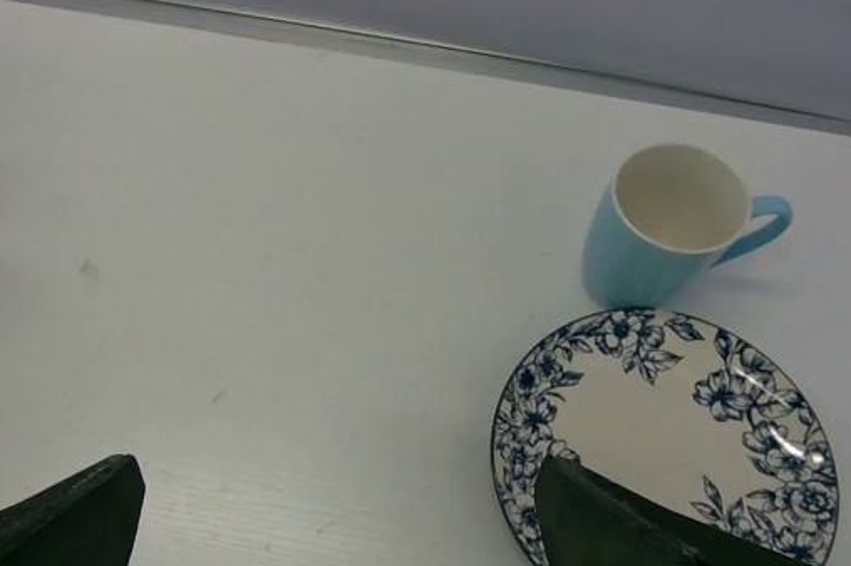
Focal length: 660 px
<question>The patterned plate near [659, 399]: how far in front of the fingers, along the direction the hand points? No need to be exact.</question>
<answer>8 inches.</answer>
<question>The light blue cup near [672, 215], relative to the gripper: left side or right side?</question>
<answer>Right.</answer>
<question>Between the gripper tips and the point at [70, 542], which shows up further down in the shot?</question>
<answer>The point at [70, 542].</answer>
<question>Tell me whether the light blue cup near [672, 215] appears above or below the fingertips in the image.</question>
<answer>Above.</answer>
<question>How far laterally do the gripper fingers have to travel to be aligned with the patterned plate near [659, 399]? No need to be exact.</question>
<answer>Right: 9 inches.</answer>
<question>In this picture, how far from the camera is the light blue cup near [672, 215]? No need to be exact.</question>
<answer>17 inches.</answer>
